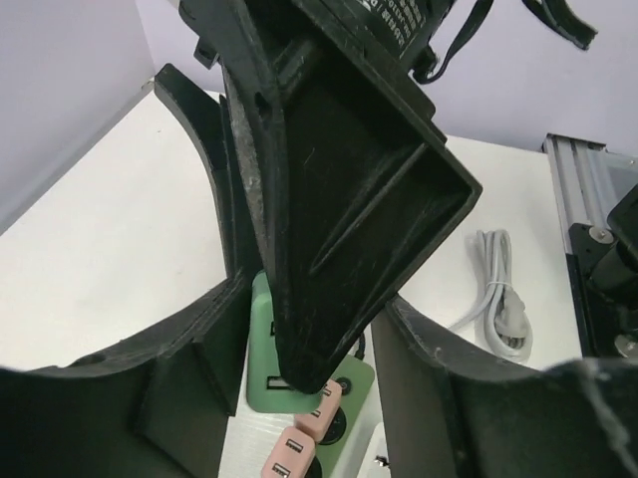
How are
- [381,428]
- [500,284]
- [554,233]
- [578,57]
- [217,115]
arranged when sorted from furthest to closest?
[578,57] → [554,233] → [500,284] → [217,115] → [381,428]

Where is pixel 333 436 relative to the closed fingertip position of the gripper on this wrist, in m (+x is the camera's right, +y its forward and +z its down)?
(0.013, 0.177, 0.147)

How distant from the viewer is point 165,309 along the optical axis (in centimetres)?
42.7

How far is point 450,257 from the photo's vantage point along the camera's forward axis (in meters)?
0.489

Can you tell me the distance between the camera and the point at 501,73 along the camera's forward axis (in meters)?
0.598

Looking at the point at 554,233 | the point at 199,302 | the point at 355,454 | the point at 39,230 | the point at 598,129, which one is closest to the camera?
the point at 199,302

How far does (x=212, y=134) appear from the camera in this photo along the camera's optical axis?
16.4cm

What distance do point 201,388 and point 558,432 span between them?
6.5cm

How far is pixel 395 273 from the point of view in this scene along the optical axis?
11.8cm

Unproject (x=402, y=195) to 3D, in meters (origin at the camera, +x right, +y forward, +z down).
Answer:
(0.024, 0.117, -0.014)

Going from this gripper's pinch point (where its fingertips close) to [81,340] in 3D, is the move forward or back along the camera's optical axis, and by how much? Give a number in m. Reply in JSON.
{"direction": "forward", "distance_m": 0.251}

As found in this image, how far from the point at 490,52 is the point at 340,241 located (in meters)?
0.599

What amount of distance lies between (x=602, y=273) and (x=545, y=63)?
330mm

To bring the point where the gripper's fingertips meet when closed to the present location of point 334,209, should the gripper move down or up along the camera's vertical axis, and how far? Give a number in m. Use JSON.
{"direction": "up", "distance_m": 0.026}

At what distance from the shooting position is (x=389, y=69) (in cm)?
10.9

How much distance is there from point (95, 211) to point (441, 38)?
0.551m

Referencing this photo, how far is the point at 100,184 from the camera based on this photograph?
545mm

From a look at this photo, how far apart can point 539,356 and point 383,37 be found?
400mm

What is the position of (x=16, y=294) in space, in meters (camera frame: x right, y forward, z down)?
(-0.344, 0.431, 0.058)

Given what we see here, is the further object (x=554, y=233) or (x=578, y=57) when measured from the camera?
(x=578, y=57)

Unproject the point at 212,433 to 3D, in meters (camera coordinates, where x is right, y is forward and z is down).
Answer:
(-0.024, 0.085, 0.042)

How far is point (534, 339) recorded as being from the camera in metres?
0.424

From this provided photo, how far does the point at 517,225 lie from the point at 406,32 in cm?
46.1

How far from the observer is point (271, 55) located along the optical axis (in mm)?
98

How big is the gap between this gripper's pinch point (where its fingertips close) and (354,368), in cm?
24.1

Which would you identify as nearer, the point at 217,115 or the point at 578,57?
the point at 217,115

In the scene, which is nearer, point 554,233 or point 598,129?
point 554,233
